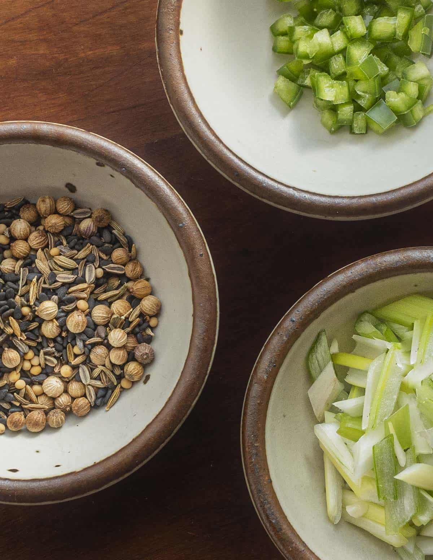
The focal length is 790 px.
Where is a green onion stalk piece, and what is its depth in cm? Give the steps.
Pixel: (332, 490)
Edge pixels: (325, 453), (336, 523)
Apparent span = √((336 − 325)² + (523 − 453)²) = 71 px
True span ≈ 1.6 cm
Distance = focal length × true span ÷ apparent span = 790 × 1.6 ÷ 71 = 17.8 cm
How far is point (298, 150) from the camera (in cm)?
18.8
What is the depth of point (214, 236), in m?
0.198
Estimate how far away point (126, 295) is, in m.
0.192
